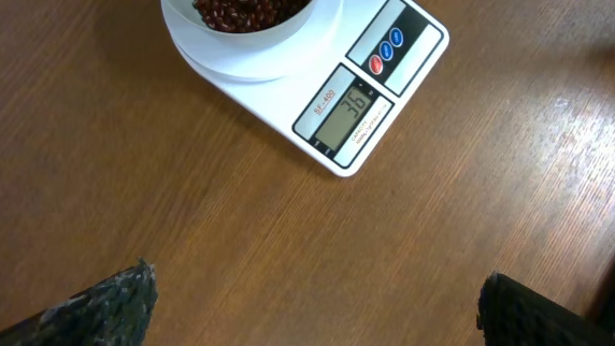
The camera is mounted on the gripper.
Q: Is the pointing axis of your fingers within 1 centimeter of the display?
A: no
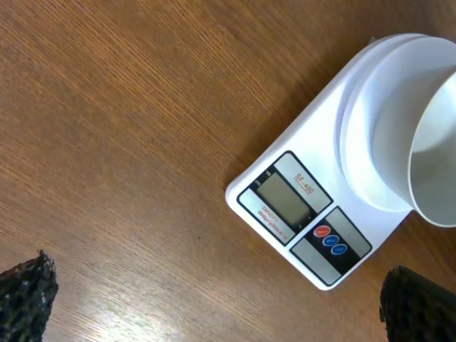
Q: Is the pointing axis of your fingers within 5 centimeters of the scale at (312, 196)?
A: no
